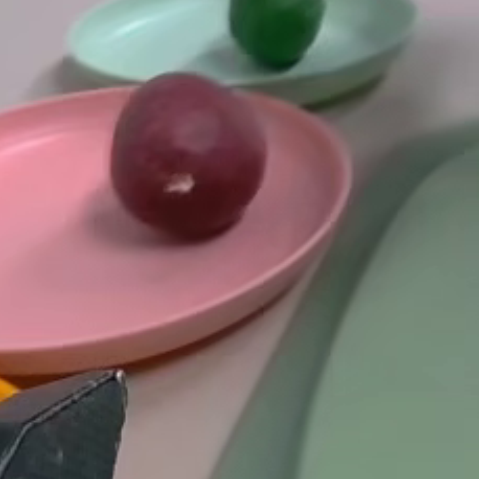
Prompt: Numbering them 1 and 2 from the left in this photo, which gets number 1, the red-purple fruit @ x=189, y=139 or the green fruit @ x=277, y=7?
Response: The red-purple fruit.

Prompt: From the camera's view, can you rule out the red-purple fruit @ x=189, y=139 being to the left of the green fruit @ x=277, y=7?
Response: No.

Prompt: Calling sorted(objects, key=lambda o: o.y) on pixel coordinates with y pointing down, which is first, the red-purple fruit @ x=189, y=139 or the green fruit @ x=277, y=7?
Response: The green fruit.

